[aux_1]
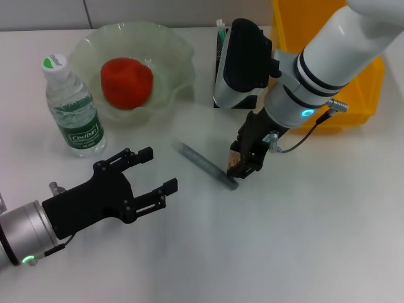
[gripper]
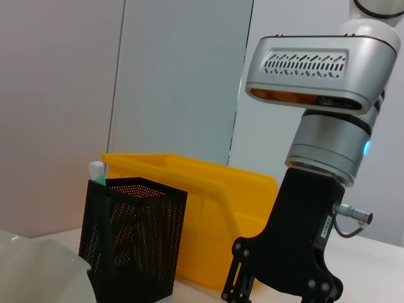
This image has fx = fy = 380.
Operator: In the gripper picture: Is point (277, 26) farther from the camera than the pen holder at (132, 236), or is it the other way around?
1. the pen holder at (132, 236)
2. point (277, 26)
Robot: 2.
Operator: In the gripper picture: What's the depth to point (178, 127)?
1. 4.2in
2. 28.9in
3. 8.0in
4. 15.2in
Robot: 2.
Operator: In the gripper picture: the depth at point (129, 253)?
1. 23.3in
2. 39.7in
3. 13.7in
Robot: 3.
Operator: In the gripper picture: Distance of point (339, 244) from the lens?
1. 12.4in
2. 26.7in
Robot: 2.
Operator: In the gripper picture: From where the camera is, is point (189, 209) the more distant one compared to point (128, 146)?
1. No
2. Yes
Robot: 1.
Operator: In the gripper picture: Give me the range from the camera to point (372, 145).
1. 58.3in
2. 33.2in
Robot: 2.
